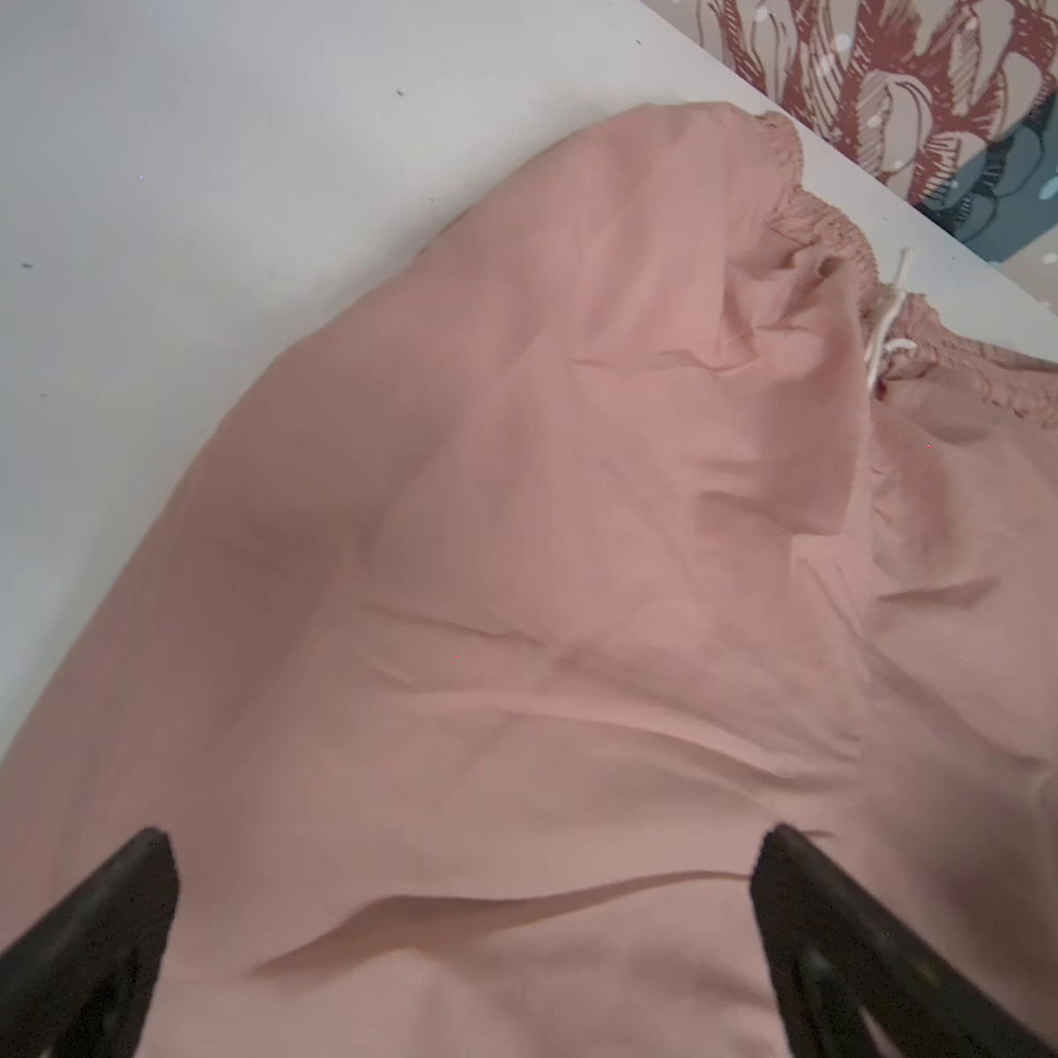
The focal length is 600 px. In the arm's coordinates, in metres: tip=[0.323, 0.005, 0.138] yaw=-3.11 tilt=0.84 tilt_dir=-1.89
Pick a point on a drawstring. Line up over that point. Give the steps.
Drawstring: pixel (880, 343)
Going straight down, the gripper lands at: (330, 787)
Error right in the image ≈ 0.299 m
Error up in the image ≈ 0.211 m
Image right, in the arm's axes = (cos(yaw), sin(yaw)) = (cos(-3.11), sin(-3.11)) = (-1.000, -0.032)
Image up, in the arm's axes = (-sin(yaw), cos(yaw)) = (0.032, -1.000)
Move = error right · image right + error up · image up = 0.299 · (-1.000, -0.032) + 0.211 · (0.032, -1.000) = (-0.292, -0.221) m
Goal = tip + move = (0.323, 0.005) + (-0.292, -0.221) = (0.031, -0.216) m
Distance to move = √((-0.292)² + (-0.221)²) = 0.366 m
Lined up before the move (within 0.02 m)? 0.366 ≥ 0.02, so no
